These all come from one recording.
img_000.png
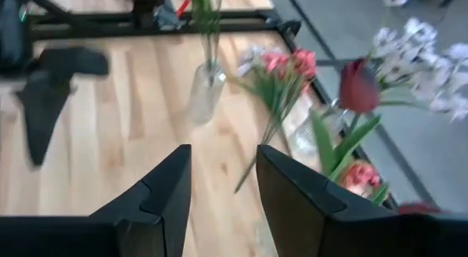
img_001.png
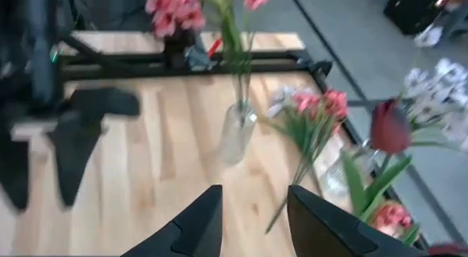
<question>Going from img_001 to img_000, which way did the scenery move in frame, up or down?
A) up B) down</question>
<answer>A</answer>
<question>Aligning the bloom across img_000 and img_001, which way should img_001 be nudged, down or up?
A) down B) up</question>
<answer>B</answer>
